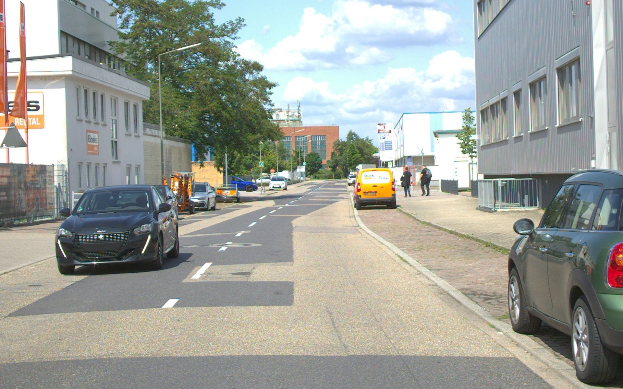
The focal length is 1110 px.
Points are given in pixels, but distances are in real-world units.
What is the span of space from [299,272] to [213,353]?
811 cm

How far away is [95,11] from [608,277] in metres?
71.4

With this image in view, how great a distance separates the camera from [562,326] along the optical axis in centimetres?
906

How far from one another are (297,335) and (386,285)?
5457 millimetres

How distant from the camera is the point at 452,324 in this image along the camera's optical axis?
462 inches

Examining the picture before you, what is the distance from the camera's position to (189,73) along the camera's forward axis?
242 ft

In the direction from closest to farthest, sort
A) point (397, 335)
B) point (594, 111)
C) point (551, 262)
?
point (551, 262)
point (397, 335)
point (594, 111)

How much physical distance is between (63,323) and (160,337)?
1.83 metres

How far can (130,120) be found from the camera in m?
52.3

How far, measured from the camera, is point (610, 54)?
83.5 ft

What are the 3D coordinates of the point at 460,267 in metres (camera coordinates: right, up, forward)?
(2.55, -1.30, 18.82)

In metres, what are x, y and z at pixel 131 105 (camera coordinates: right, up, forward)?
(-8.38, 3.97, 52.30)

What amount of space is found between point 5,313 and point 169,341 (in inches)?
146

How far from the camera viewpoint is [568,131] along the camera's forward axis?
30.3 m

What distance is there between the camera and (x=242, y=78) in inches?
2781

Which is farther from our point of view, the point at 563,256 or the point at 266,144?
the point at 266,144

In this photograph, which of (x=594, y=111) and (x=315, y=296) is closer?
(x=315, y=296)

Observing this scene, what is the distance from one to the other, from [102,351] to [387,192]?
40.2 meters

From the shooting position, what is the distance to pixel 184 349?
32.0 feet

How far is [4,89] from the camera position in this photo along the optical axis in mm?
37309

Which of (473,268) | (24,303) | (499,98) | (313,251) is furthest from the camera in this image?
(499,98)

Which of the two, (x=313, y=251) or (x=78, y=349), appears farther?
(x=313, y=251)

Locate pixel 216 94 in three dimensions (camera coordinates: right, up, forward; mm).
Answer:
(-5929, 6130, 71232)
